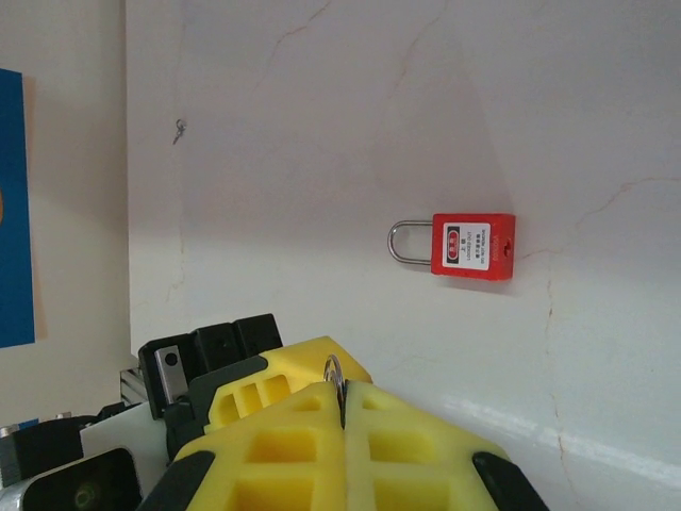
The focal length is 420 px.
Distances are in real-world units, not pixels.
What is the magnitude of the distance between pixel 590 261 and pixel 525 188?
0.175ft

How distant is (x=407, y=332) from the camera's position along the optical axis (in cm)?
30.6

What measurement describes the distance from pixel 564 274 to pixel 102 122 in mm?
736

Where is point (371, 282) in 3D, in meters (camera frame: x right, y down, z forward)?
(0.026, 0.021, 0.327)

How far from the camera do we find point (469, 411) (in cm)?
27.3

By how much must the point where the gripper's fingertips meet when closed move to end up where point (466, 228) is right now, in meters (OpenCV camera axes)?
(0.075, -0.050, 0.154)

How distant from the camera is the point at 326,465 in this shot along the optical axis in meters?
0.060

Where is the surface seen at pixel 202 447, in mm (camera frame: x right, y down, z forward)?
(-21, 30, 65)

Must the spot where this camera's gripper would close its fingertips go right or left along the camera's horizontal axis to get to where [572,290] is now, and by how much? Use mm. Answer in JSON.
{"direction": "right", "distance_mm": 127}

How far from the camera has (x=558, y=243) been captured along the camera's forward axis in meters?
0.231

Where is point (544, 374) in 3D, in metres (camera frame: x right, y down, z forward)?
(0.119, 0.068, 0.239)

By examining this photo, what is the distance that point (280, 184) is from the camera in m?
0.402

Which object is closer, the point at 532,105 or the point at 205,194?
the point at 532,105

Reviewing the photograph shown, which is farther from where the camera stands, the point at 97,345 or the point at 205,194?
the point at 97,345

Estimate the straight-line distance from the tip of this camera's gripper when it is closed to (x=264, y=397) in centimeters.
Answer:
6.8

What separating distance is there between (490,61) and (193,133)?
38.5cm

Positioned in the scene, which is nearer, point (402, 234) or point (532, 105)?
point (532, 105)

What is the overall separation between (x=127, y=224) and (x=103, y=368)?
0.255m

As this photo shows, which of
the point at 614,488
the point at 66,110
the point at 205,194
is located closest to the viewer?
the point at 614,488

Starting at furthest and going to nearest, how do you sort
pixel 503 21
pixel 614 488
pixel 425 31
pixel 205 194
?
1. pixel 205 194
2. pixel 425 31
3. pixel 503 21
4. pixel 614 488

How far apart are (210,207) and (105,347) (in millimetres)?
399

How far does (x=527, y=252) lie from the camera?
243 mm

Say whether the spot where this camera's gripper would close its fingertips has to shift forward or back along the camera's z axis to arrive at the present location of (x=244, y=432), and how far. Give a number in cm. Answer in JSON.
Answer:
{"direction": "back", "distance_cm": 2.5}

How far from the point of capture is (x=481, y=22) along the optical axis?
256mm

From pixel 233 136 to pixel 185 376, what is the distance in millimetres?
325

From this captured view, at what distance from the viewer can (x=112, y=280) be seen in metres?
0.719

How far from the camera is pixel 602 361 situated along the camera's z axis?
0.218m
